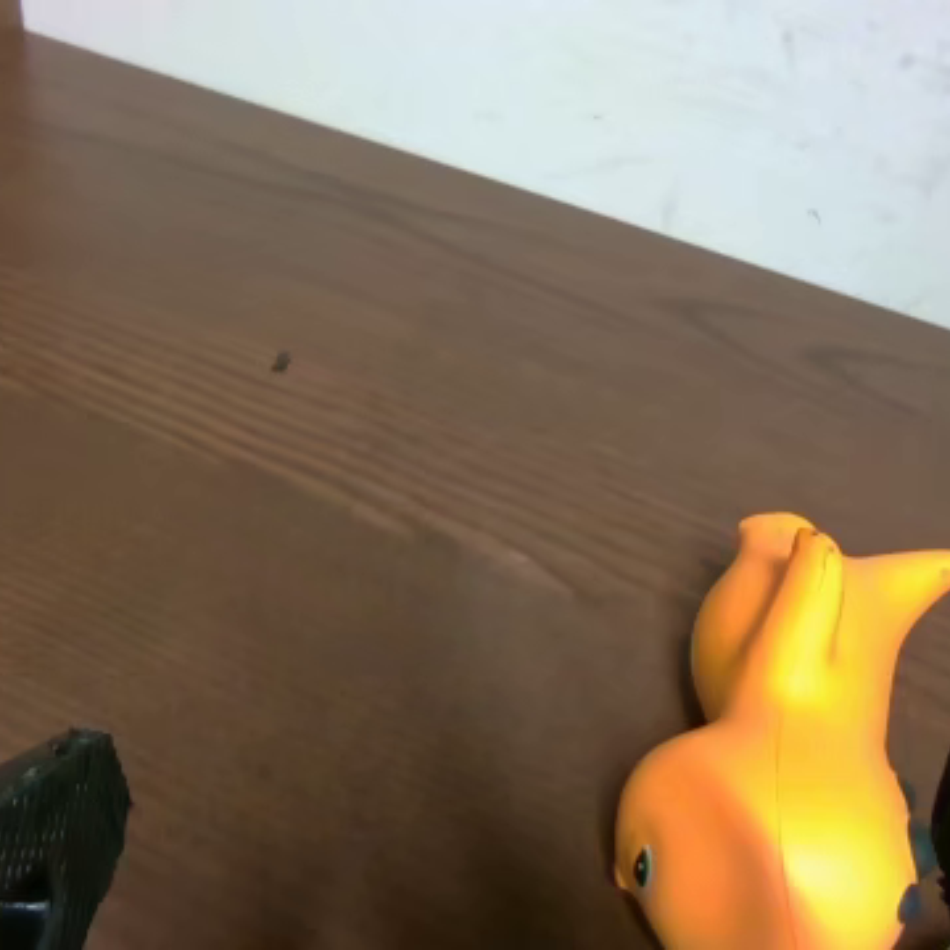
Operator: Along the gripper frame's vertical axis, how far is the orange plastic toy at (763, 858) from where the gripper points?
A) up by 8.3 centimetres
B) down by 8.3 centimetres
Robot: B
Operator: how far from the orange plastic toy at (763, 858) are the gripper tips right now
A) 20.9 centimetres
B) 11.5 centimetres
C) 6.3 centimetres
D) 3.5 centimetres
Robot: B
